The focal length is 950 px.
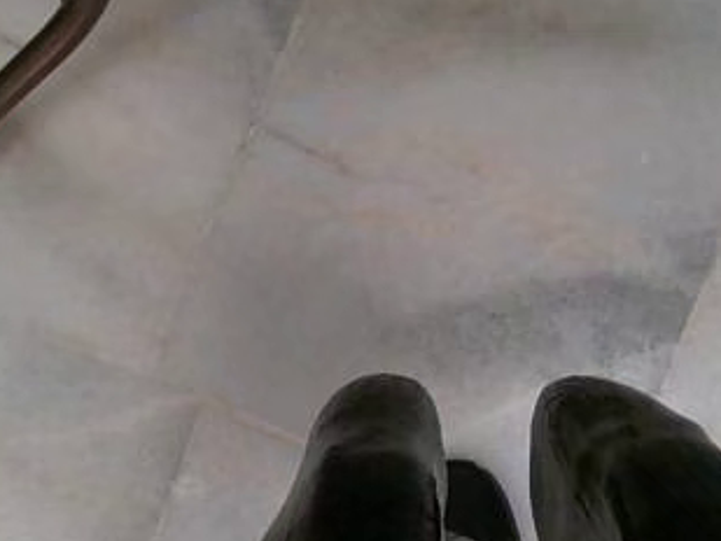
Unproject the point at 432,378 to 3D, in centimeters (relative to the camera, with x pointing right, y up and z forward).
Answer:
(5.0, -7.5, 63.9)

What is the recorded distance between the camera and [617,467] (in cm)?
7.4

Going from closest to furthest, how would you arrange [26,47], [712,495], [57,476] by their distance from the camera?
[712,495], [26,47], [57,476]

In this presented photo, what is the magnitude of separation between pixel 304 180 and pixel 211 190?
2.74 inches

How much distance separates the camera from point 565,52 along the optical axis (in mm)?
668

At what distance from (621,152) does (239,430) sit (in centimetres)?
32.5

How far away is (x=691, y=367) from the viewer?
0.62 m

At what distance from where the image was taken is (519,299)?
0.64 m

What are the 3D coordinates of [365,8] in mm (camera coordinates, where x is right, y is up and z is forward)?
(3, 189, 695)

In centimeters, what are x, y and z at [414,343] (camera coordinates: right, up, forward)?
(3.7, -5.1, 64.6)

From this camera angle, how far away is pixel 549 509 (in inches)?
3.50

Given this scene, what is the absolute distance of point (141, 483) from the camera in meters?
0.65

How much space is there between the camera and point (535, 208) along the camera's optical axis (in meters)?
0.65

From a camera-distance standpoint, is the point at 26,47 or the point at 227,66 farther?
the point at 227,66

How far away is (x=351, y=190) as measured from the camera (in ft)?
2.21

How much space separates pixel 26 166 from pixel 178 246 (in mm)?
139

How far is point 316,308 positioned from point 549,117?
20.9 cm

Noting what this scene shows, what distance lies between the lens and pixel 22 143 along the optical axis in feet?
2.36

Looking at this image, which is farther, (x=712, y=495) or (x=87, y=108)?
(x=87, y=108)

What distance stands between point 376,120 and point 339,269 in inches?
4.35

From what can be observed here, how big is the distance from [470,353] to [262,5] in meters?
0.30

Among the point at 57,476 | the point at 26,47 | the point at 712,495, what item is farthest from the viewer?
the point at 57,476
